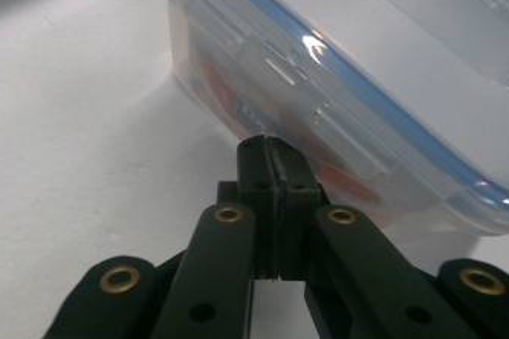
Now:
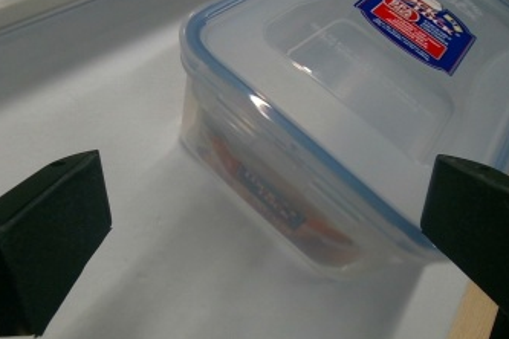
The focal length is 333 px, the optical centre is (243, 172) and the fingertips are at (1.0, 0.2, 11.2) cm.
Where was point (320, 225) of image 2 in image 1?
[336, 175]
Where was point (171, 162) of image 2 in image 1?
[161, 100]
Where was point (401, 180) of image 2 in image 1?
[464, 107]
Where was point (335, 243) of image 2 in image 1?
[357, 201]
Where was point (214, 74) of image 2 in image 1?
out of view
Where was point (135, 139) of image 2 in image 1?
[118, 71]
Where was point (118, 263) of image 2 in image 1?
[86, 215]
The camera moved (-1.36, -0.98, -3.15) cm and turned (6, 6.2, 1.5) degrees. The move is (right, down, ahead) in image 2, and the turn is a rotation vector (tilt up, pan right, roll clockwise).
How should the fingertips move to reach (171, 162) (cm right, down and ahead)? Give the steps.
Match in image 1: (161, 100)
Lens distortion: small
With the camera's turn undone = (161, 100) rotated by (-6, -6.2, -1.5) degrees = (122, 137)
Parallax in x = 122 - 171 = -49 px
Pixels from centre = 122 - 243 = -121 px
Depth = (focal length * move right - pixels from centre * move ahead) / parallax = (333 * (-1.36) - (-121) * (-3.15)) / (-49) = (-452.88 - 381.15) / (-49) = -834.03 / (-49) = 17.0 cm
Right of the camera = (x - centre x) * depth / focal length = (171 - 243) * 17.0 / 333 = -3.7 cm
Down from the camera = (y - centre y) * depth / focal length = (162 - 172) * 17.0 / 333 = -0.5 cm
Offset = (right, down, depth) - fingertips = (-3.7, -0.5, 17.0) - (1.0, 0.2, 11.2) = (-4.7, -0.7, 5.8) cm
If I closed now, would that point be between the fingertips? no
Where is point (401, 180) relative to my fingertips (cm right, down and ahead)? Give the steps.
Match in image 1: (464, 107)
Lens distortion: small
With the camera's turn undone = (464, 107) rotated by (-6, -6.2, -1.5) degrees = (411, 141)
Parallax in y = 141 - 180 = -39 px
Pixels from centre = 141 - 172 = -31 px
Depth = (focal length * move down - pixels from centre * move ahead) / parallax = (333 * (-0.98) - (-31) * (-3.15)) / (-39) = (-326.34 - 97.65) / (-39) = -423.99 / (-39) = 10.9 cm
Right of the camera = (x - centre x) * depth / focal length = (401 - 243) * 10.9 / 333 = 5.2 cm
Down from the camera = (y - centre y) * depth / focal length = (180 - 172) * 10.9 / 333 = 0.3 cm
Offset = (right, down, depth) - fingertips = (5.2, 0.3, 10.9) - (1.0, 0.2, 11.2) = (4.2, 0.1, -0.3) cm
If I closed now, would that point be between the fingertips? maybe
